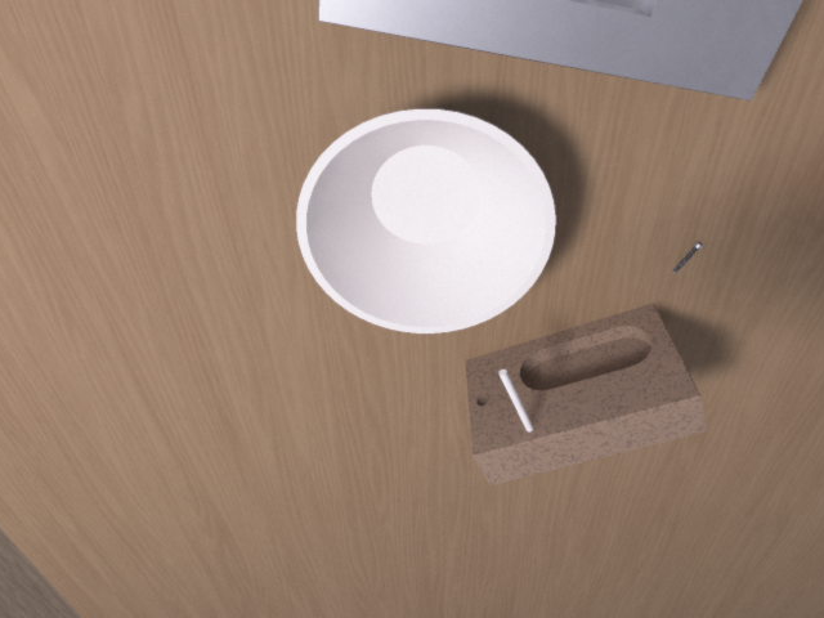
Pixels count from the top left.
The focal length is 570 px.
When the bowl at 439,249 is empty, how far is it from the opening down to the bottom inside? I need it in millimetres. 38 mm
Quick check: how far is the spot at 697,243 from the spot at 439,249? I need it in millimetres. 143 mm
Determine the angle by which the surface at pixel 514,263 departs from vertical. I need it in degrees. 34 deg
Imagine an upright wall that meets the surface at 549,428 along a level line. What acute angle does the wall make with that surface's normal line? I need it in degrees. 89 deg
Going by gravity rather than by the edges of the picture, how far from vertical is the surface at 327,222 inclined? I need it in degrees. 35 deg
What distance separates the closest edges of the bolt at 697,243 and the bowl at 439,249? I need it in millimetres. 100 mm
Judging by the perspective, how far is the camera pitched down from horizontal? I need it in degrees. 51 deg
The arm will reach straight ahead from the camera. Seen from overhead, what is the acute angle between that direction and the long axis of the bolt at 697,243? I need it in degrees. 24 deg
